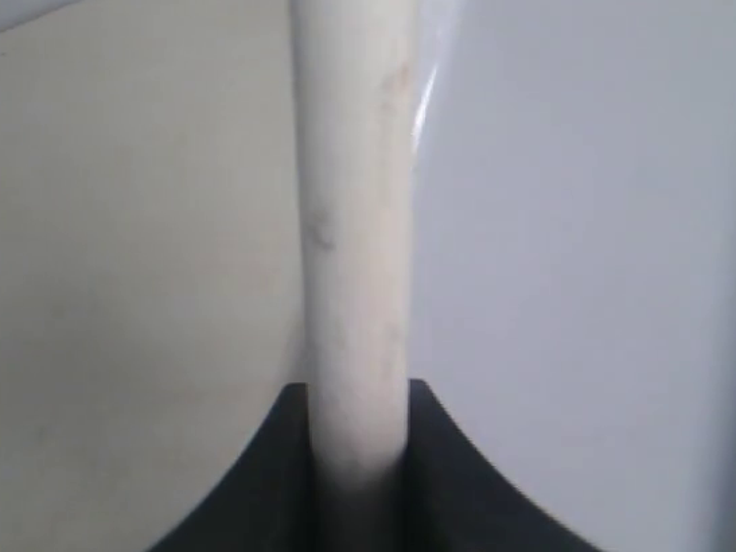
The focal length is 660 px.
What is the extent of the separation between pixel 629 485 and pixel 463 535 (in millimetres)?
155

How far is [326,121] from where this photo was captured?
0.067 metres

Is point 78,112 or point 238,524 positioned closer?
point 238,524

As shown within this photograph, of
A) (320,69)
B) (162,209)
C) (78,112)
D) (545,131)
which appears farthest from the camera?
(78,112)

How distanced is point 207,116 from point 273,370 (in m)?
0.117

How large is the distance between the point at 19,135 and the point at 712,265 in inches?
12.97

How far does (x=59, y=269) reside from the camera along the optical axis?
325 millimetres

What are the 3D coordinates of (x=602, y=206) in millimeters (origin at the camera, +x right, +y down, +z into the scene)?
(75, -22, 215)

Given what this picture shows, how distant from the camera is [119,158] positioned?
0.314m

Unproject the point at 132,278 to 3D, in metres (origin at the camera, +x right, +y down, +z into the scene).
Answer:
(-0.109, 0.001, 0.304)

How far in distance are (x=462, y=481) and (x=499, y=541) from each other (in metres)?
0.013

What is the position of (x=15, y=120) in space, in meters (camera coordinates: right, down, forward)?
(-0.189, -0.083, 0.349)

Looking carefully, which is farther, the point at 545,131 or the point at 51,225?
the point at 51,225

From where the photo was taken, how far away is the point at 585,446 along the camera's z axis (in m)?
0.213

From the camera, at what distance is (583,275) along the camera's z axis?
0.711 ft

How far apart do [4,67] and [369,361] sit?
363 mm

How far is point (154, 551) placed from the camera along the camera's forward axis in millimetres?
71

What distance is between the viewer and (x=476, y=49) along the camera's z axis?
0.771ft

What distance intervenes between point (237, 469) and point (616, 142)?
17.2 centimetres

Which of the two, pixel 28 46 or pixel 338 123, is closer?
pixel 338 123

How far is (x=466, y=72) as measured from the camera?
0.237 metres

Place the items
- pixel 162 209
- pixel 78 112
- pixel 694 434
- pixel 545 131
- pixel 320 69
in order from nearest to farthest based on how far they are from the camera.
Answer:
pixel 320 69, pixel 694 434, pixel 545 131, pixel 162 209, pixel 78 112

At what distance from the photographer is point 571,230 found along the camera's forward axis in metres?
0.219
